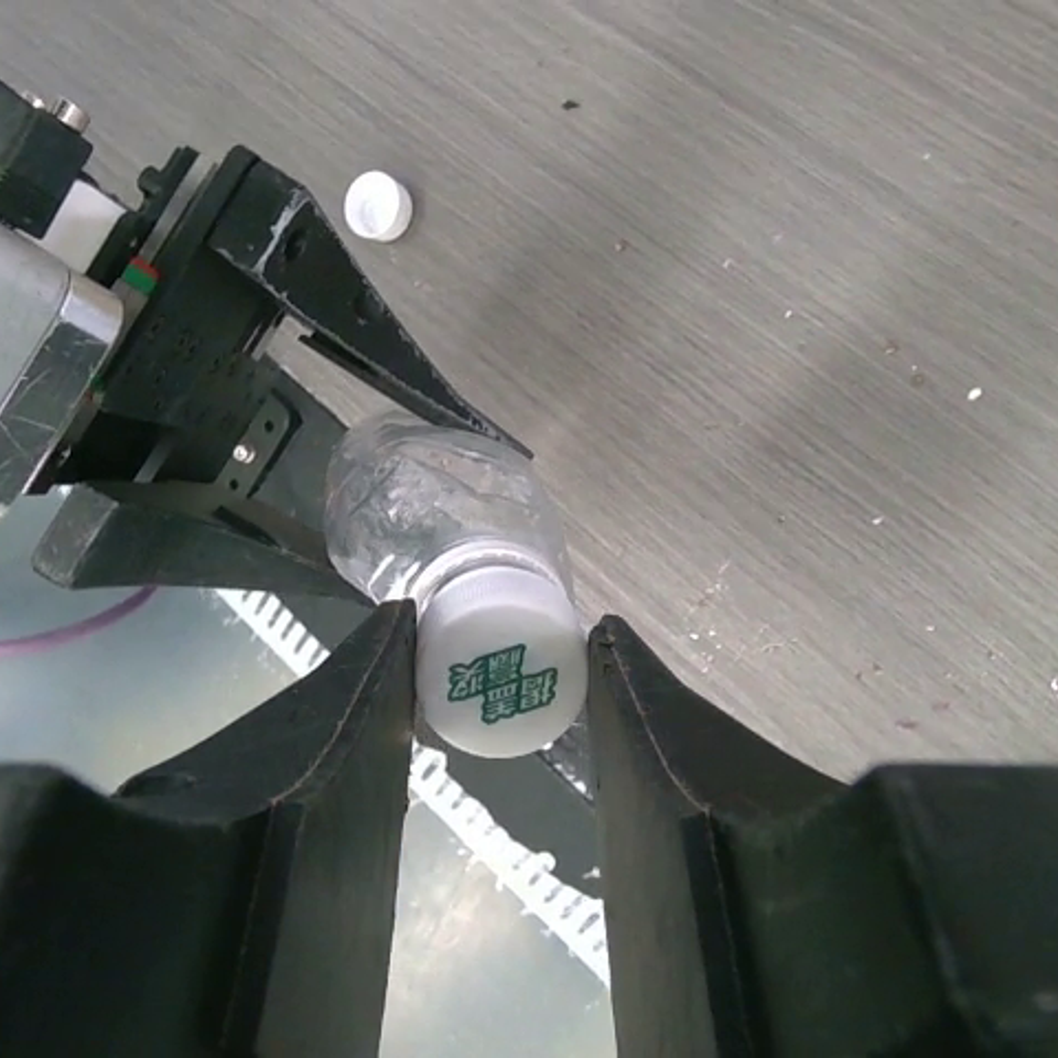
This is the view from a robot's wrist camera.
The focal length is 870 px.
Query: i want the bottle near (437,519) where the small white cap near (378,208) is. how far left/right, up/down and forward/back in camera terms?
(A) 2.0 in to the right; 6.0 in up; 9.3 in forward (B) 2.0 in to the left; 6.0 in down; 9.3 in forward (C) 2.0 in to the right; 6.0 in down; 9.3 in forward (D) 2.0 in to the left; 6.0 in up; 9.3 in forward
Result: D
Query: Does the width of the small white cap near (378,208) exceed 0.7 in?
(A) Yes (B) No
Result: A
